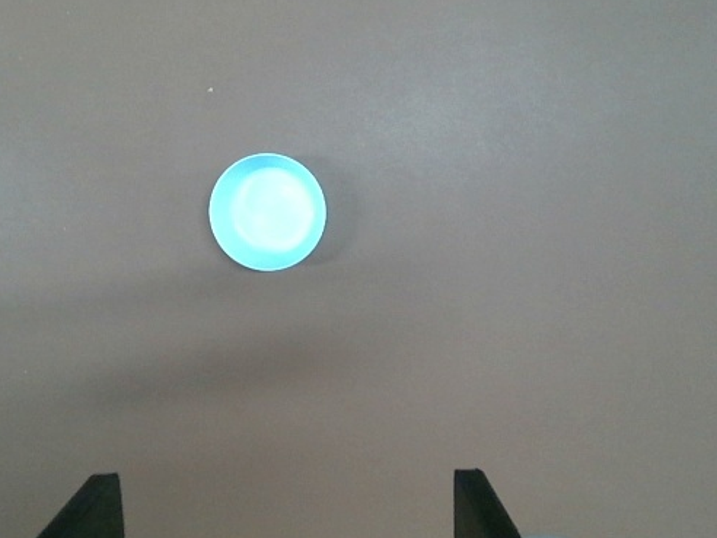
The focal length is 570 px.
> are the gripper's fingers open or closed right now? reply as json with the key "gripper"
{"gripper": "open"}
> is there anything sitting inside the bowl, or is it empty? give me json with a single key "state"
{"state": "empty"}
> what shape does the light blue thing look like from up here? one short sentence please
it looks round, like a circle.
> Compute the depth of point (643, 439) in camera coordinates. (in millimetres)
641
